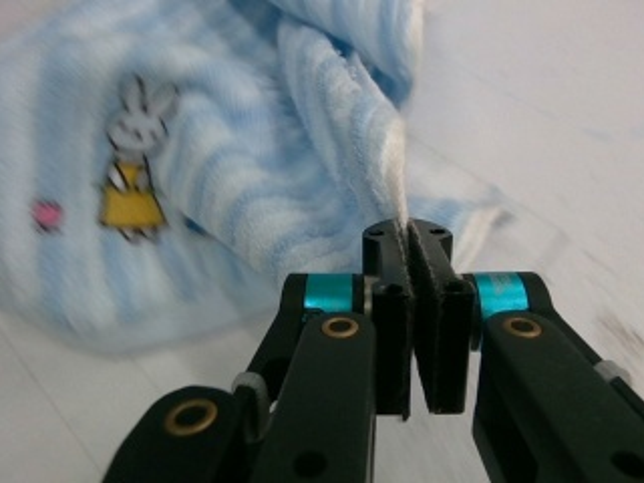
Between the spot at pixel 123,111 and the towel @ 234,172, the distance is 5.7 cm.
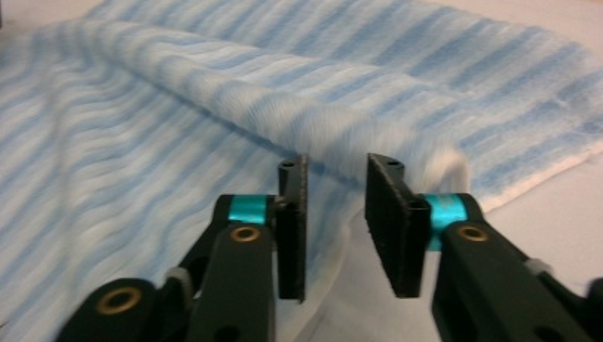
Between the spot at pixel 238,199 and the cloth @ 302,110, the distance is 5.9 cm.
